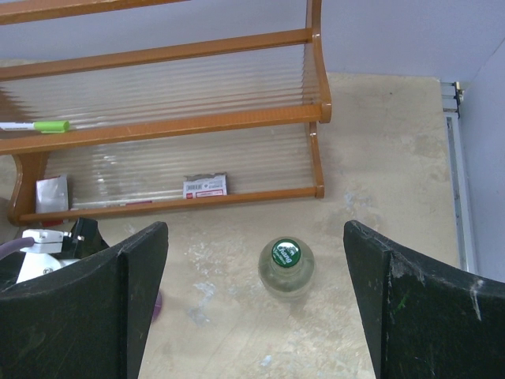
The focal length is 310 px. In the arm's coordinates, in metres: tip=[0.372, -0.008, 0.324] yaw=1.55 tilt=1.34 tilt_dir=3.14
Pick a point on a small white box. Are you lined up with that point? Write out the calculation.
Small white box: pixel (199, 185)
Where the gripper would land if it went straight down: (275, 288)
Error right in the picture ~ -0.120 m
Error up in the picture ~ 0.174 m
Picture right, in the arm's axes = (cos(yaw), sin(yaw)) = (cos(1.55), sin(1.55)) = (0.021, 1.000)
Picture up, in the arm's axes = (-sin(yaw), cos(yaw)) = (-1.000, 0.021)
Move = error right * picture right + error up * picture up = -0.120 * (0.021, 1.000) + 0.174 * (-1.000, 0.021) = (-0.177, -0.116) m
Target = tip + move = (0.372, -0.008) + (-0.177, -0.116) = (0.195, -0.124) m
Distance to move = sqrt((-0.177)**2 + (-0.116)**2) = 0.212 m
Lined up (within 0.02 m)? 0.212 >= 0.02, so no
